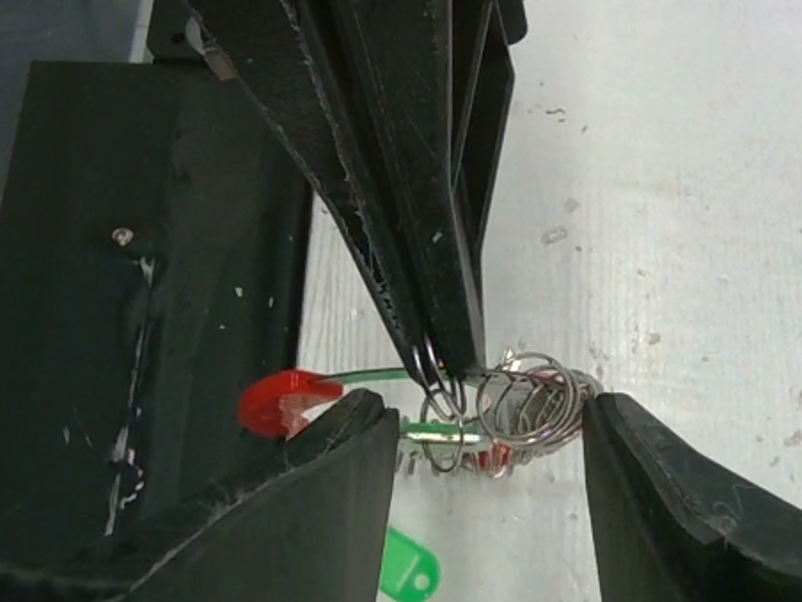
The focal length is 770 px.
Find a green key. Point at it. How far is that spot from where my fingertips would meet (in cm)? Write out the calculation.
Where the fingertips would meet: at (486, 407), depth ≈ 14.9 cm
Green key: at (410, 567), depth ≈ 30.3 cm
Forward = object depth − fingertip depth = 30.3 − 14.9 = 15.4 cm
Right of the fingertips ≈ -3.3 cm
Down from the fingertips ≈ 8.2 cm
Distance = √(forward² + right² + down²) = √(15.4² + (-3.3)² + 8.2²) = 17.8 cm
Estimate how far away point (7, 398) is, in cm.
31.5
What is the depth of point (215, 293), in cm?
33.1
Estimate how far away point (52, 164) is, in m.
0.345
